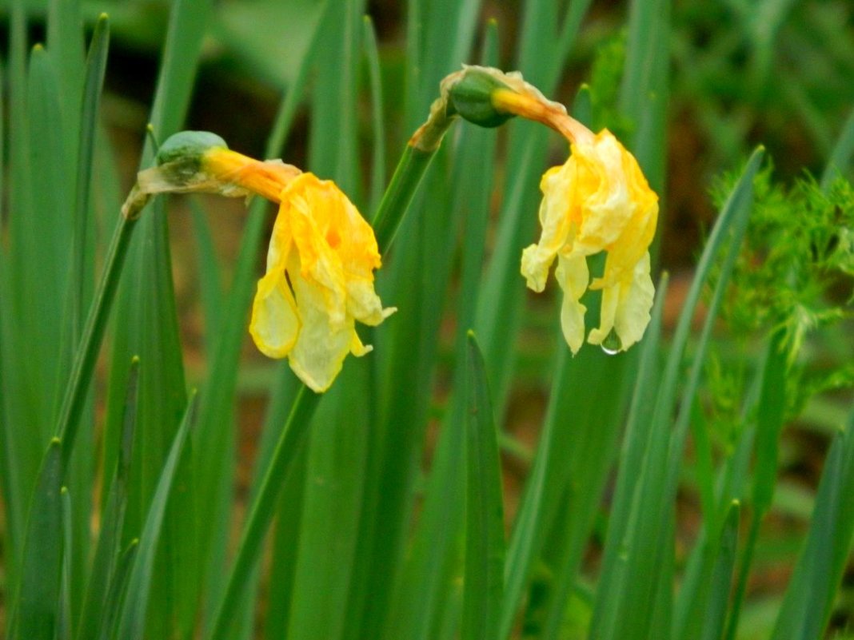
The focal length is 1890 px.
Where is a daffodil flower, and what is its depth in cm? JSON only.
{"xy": [573, 206], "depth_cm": 34.8}
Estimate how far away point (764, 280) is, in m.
0.519
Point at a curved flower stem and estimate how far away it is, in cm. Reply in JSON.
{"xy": [92, 336], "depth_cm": 38.3}
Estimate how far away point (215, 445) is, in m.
0.524
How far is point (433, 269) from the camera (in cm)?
49.4
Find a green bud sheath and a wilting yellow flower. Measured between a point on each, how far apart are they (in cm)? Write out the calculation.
Green bud sheath: at (476, 99), depth ≈ 36.2 cm
Wilting yellow flower: at (297, 252), depth ≈ 35.2 cm
Offset in the image plane ≈ 4.5 cm
Depth offset = 36.2 - 35.2 = 1.0 cm
Straight-line distance = sqrt(offset in the image plane^2 + depth offset^2) = sqrt(4.5^2 + 1.0^2) = 4.6 cm
